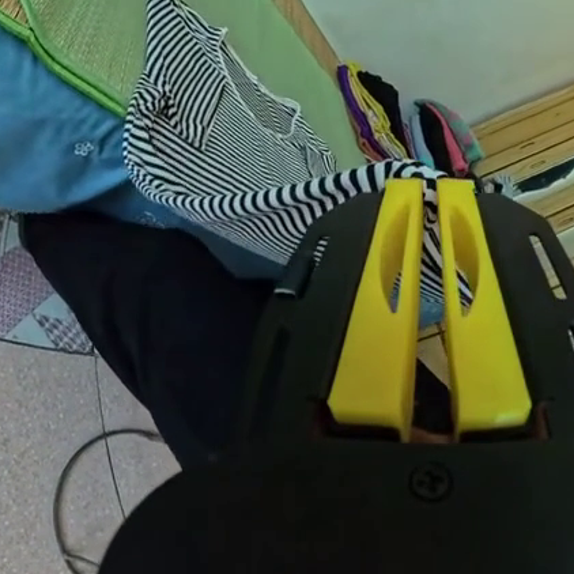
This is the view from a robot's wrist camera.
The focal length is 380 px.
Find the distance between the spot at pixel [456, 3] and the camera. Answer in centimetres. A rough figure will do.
That's 157 centimetres.
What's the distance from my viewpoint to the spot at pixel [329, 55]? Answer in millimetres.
It's about 1811 millimetres away.
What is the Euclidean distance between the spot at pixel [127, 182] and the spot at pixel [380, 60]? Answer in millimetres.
1968 millimetres
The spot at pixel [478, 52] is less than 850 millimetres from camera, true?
No
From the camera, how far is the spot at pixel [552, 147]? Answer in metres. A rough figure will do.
I'd say 2.15 metres.
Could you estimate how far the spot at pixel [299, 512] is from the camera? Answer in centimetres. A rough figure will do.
The depth is 6 centimetres.
